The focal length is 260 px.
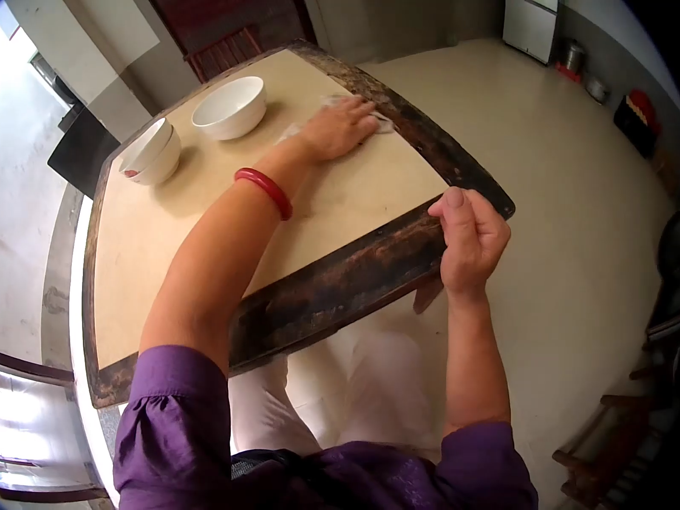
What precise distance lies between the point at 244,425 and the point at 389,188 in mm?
489

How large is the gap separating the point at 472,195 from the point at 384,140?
186 millimetres

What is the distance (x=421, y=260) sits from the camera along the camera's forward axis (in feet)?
0.848

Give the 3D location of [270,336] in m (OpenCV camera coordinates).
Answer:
(-0.071, 0.084, 0.255)

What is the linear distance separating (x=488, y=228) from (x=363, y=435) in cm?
43.1

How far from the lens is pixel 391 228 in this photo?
0.917ft

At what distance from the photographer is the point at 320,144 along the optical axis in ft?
0.911

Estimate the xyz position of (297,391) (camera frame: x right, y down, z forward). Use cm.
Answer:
(-14.2, 49.7, 84.6)

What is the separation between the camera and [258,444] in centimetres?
39.6

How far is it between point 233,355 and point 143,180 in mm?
331

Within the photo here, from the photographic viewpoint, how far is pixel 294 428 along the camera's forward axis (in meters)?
0.450

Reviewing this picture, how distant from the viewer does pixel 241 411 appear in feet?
1.368

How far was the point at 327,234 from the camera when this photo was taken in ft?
0.939

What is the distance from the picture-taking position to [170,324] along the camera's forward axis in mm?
153

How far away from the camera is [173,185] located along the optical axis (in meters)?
0.395

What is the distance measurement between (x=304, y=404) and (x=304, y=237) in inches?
30.21

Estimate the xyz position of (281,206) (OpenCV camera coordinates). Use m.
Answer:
(-0.056, -0.046, 0.243)
